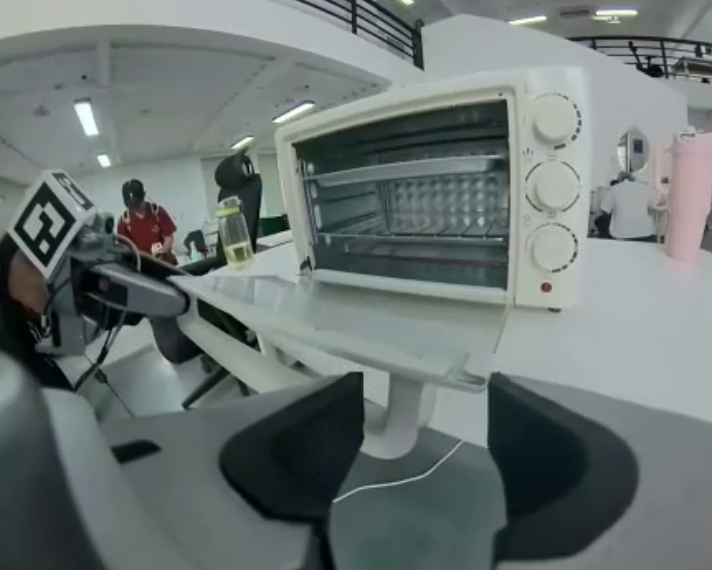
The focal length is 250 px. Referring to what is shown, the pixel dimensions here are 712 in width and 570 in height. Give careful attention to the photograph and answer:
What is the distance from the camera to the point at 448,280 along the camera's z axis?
12.34 inches

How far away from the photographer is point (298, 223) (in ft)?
1.347

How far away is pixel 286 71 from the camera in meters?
2.729

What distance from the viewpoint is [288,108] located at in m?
4.043

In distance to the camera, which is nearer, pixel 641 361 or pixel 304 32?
pixel 641 361

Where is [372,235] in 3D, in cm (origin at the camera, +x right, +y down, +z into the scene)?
(3.4, -10.8, 53.8)

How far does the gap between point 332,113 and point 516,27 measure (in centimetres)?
436.6

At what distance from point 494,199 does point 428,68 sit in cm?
445.8

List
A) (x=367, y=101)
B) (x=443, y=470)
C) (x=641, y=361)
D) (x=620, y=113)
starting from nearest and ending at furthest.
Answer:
1. (x=641, y=361)
2. (x=367, y=101)
3. (x=443, y=470)
4. (x=620, y=113)

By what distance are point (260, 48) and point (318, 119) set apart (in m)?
2.696

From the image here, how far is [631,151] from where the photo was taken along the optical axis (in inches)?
63.72

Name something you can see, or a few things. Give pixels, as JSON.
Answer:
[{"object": "wire rack", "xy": [422, 235]}]

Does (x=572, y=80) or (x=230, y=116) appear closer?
(x=572, y=80)

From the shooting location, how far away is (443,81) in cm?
18.9

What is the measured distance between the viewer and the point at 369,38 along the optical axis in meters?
2.607

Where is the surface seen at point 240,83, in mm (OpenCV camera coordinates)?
(-1810, -2721, 2841)

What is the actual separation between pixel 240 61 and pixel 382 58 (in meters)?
1.857

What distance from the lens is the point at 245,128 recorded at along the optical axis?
4.714 m
